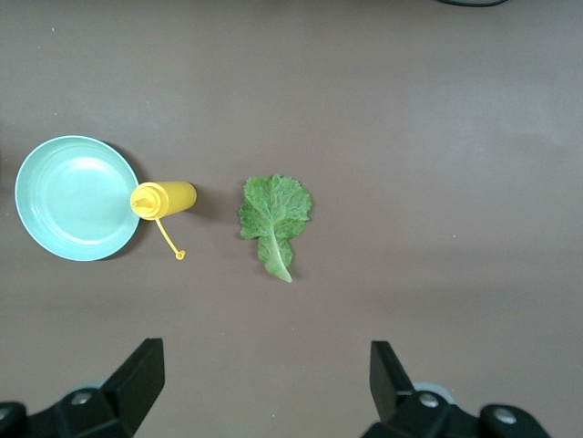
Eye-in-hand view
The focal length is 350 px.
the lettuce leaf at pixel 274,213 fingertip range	40 centimetres
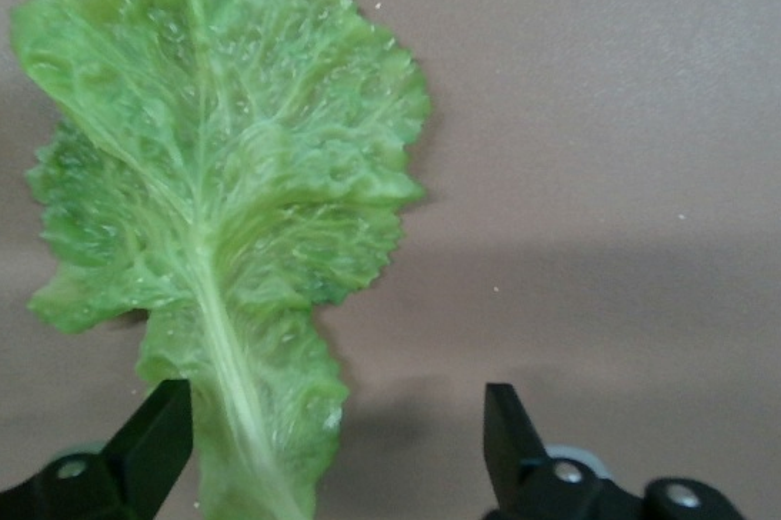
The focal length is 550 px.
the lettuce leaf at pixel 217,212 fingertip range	7 centimetres
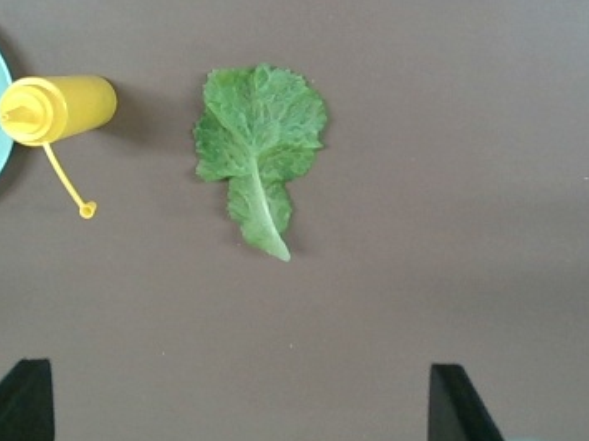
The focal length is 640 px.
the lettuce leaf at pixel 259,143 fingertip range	40 centimetres
